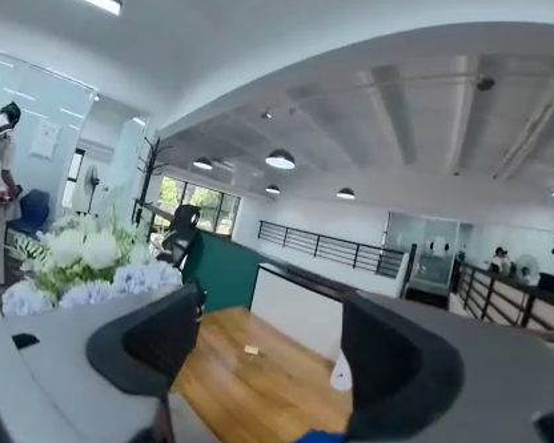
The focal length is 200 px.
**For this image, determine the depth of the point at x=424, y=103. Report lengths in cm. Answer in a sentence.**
Seen from the camera, the point at x=424, y=103 lies at a depth of 242.4 centimetres.

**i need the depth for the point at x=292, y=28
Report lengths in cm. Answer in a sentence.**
The point at x=292, y=28 appears at a camera distance of 106.0 centimetres.

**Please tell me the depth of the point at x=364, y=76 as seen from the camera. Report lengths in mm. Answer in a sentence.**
The distance from the camera to the point at x=364, y=76 is 2165 millimetres.

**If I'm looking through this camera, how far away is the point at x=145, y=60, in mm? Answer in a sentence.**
The point at x=145, y=60 sits 2140 millimetres from the camera.

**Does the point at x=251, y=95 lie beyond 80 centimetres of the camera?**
Yes

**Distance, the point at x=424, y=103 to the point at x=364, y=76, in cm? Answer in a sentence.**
A straight line from the point at x=424, y=103 to the point at x=364, y=76 would be 117.5 centimetres long.

